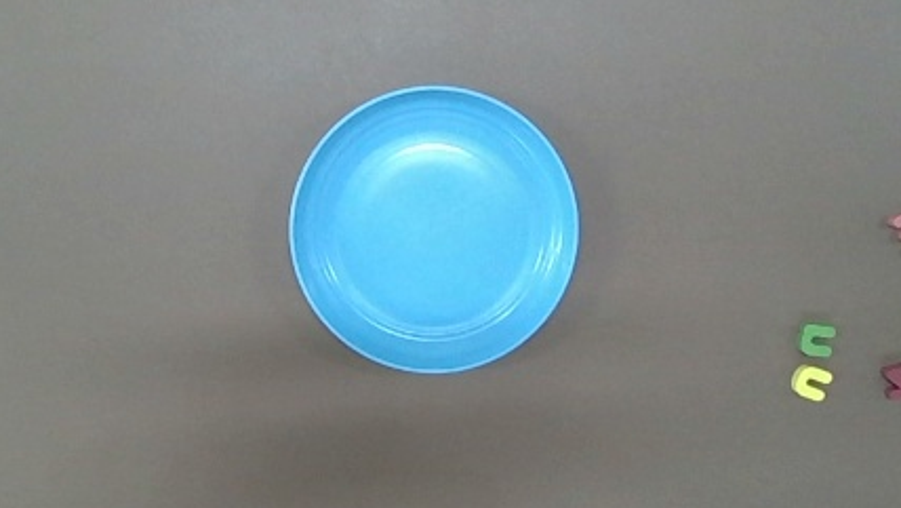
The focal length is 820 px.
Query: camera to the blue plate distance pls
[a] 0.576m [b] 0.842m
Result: [a]
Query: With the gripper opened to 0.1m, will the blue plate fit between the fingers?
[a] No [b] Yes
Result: [a]
